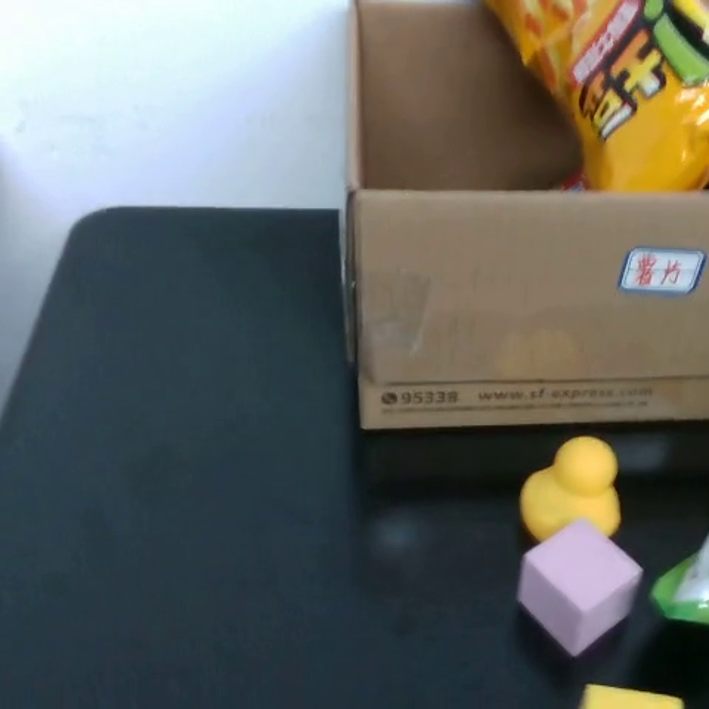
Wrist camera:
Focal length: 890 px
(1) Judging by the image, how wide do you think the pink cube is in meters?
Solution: Best guess: 0.047m.
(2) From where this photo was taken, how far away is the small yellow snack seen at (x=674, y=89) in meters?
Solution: I'd estimate 0.400m.
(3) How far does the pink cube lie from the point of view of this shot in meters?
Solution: It's roughly 0.375m from the lens.
